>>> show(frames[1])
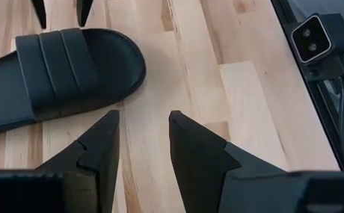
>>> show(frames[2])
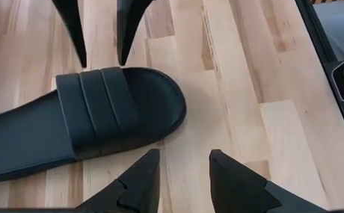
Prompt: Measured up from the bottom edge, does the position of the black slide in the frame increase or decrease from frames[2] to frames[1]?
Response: increase

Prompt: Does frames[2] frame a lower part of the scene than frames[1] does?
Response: no

